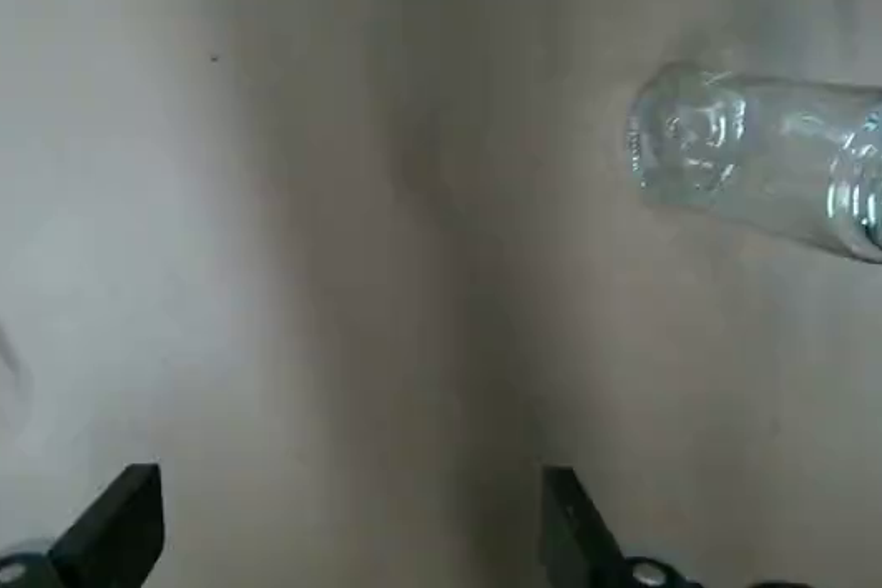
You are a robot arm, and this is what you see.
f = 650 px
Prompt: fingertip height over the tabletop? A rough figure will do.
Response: roughly 0.23 m

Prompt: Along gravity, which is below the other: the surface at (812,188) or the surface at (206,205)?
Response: the surface at (206,205)

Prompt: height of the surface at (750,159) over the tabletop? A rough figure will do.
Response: roughly 0.09 m

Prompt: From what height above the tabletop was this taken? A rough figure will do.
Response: roughly 0.36 m

